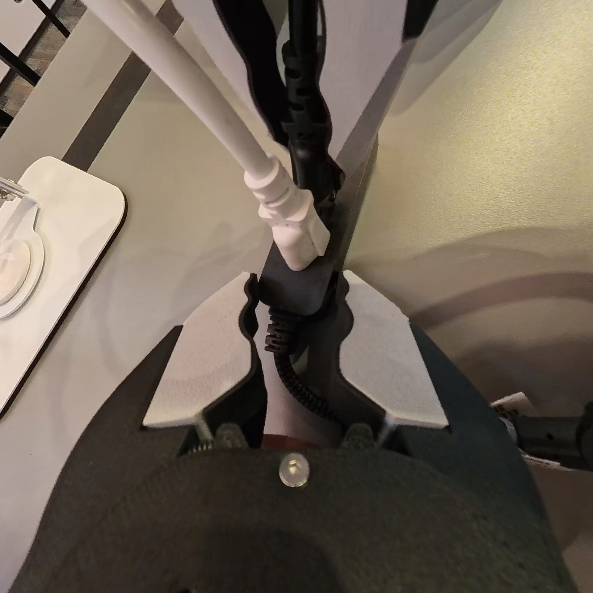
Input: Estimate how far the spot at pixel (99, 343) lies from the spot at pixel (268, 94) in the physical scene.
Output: About 20.0cm, straight-line.
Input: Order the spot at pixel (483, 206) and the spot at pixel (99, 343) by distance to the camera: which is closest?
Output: The spot at pixel (483, 206) is the nearer one.
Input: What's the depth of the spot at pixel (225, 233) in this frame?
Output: The camera is 18.0cm from the spot at pixel (225, 233).
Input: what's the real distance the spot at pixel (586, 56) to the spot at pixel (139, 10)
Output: Just about 22.6cm.
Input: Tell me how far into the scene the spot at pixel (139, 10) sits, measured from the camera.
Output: It's about 5.3cm away.
